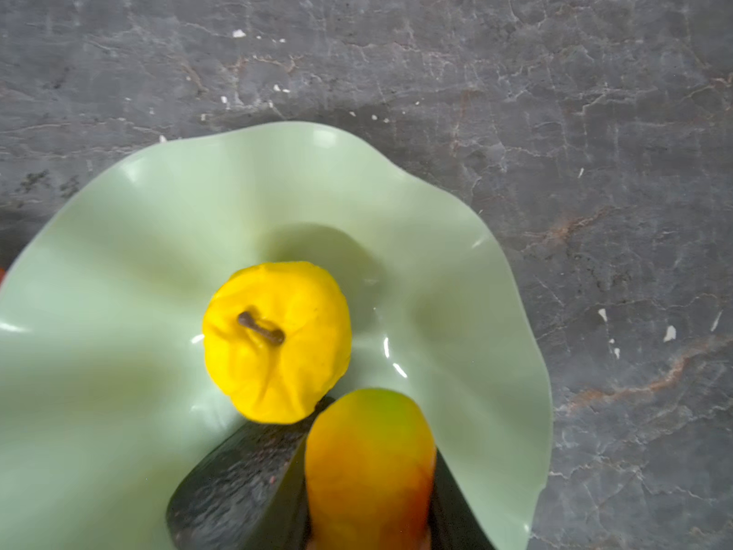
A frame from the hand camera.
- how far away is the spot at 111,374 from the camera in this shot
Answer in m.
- About 0.146 metres.
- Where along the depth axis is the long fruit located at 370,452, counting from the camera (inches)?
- About 2.8 inches.
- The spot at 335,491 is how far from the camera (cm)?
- About 6.9 centimetres.
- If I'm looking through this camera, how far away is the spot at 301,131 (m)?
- About 0.123 metres.
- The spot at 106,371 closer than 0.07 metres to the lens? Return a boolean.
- False
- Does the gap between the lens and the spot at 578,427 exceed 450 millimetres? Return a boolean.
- False
